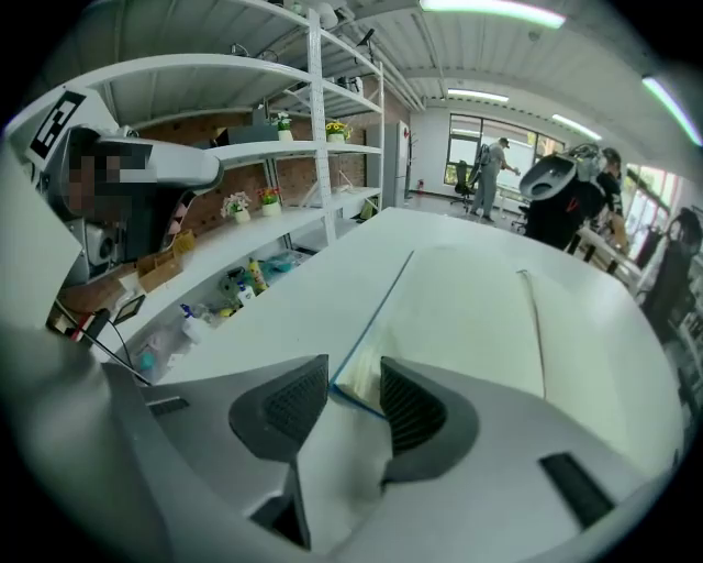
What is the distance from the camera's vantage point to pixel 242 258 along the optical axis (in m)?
1.178

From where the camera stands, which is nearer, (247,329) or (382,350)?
(382,350)

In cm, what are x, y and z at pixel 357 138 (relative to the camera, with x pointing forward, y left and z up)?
(201.9, -6.1, 204.8)

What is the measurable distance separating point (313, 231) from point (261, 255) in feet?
2.200

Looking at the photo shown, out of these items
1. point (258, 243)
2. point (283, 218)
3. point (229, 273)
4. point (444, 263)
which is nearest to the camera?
point (444, 263)

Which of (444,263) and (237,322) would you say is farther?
(444,263)

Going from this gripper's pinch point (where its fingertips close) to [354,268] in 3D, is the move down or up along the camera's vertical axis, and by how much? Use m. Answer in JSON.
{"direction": "up", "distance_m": 0.064}

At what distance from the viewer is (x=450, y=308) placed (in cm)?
14.9

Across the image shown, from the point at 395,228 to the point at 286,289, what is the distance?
244mm

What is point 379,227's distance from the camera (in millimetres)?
333

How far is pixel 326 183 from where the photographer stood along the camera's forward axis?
3.214ft

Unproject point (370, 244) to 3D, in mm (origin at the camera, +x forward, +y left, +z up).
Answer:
(271, -29, 54)

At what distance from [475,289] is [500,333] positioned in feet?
0.203

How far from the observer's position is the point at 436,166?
3920 mm

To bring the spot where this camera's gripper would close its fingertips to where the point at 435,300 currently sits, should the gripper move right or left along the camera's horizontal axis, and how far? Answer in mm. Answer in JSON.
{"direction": "right", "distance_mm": 92}

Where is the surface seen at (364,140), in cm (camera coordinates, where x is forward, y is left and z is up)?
(214.0, -16.6, 212.5)

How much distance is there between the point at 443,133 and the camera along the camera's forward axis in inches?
130.72

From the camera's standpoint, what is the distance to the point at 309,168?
1.558m

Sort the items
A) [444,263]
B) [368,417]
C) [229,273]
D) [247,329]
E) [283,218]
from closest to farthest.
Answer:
[368,417] < [247,329] < [444,263] < [283,218] < [229,273]

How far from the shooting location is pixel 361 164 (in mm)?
2324

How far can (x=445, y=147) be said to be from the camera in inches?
138.82

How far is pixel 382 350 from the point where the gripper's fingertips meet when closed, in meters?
0.034

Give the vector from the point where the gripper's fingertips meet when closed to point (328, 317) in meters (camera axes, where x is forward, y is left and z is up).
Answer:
(0.046, 0.016, 0.015)

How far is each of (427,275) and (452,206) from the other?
4352 mm

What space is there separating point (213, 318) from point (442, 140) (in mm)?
5795

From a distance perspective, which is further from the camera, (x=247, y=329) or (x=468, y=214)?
(x=468, y=214)

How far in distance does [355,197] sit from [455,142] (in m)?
4.749
